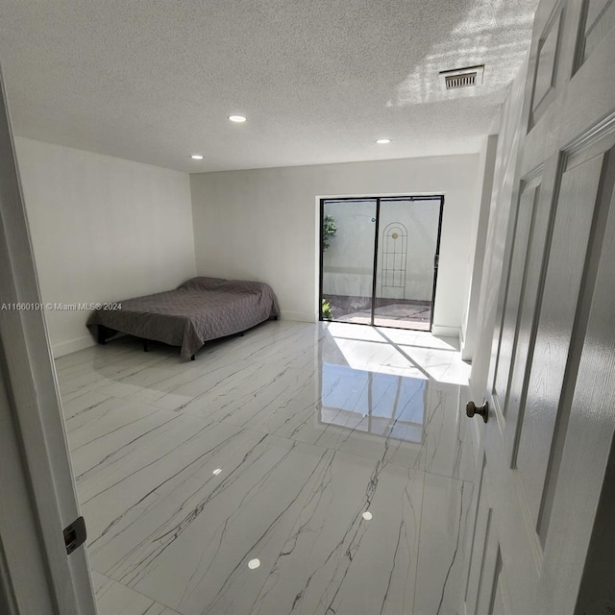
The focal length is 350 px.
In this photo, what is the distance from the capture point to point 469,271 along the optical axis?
165 inches

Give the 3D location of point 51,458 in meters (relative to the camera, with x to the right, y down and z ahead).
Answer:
(-0.42, 0.25, 0.57)

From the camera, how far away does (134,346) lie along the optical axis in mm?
4465

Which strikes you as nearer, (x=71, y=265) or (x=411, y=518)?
(x=411, y=518)

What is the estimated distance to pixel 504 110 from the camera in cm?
265

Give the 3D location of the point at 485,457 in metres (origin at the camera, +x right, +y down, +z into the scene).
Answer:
(0.56, 0.47, 1.09)

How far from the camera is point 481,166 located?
3.74m

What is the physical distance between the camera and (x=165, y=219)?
213 inches

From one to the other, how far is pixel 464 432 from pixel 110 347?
4142 mm

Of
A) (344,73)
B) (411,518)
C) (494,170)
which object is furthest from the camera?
(494,170)

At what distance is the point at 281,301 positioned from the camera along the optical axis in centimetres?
575

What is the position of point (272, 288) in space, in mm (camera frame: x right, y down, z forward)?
(-577, -308, 5711)

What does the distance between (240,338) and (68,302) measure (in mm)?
2095

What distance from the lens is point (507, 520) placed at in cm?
74

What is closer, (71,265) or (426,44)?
(426,44)

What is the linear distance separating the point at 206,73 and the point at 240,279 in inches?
155

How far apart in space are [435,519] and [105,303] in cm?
446

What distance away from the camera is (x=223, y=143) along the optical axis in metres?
3.78

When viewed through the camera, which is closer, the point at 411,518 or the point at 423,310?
the point at 411,518

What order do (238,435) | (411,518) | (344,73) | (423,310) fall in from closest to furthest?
(411,518) → (344,73) → (238,435) → (423,310)

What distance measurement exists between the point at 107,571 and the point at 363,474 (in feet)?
4.48

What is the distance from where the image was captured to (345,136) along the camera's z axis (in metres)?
3.53

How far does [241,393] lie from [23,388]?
108 inches
